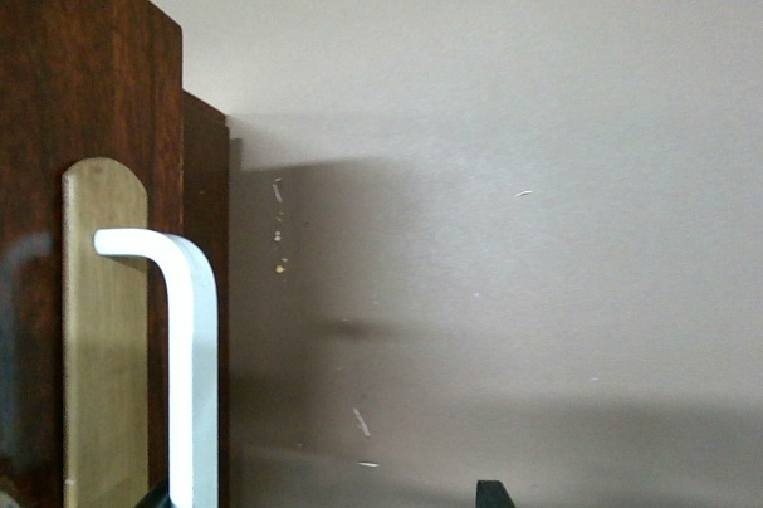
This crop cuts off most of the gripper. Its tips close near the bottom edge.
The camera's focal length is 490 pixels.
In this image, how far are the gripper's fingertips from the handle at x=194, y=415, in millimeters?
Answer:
The Euclidean distance from the gripper fingertips to the handle at x=194, y=415 is 59 mm.
